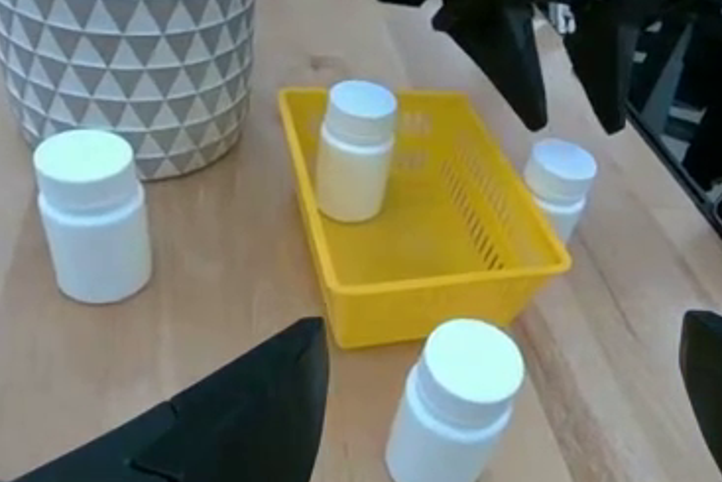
how big is the stored bottle at pixel 361,119 lengthwise
Round it. Tell me briefly.
0.08 m end to end.
To pick up the stored bottle at pixel 361,119, how wide is it across? Round it. Tell me briefly.
Looks like 0.04 m.
Measure the pale triangle-patterned pot at pixel 124,26 to the white bottle at pixel 465,380, straight line. Round it. Tell me briefly.
0.23 m or so.
Which sits further from the lens, the white bottle at pixel 465,380 or the stored bottle at pixel 361,119? Answer in a sentence.
The stored bottle is the farther one.
Where along the depth axis is the pale triangle-patterned pot at pixel 124,26, counting from the camera? Round it. Answer in a sentence.
I'd estimate 0.29 m.
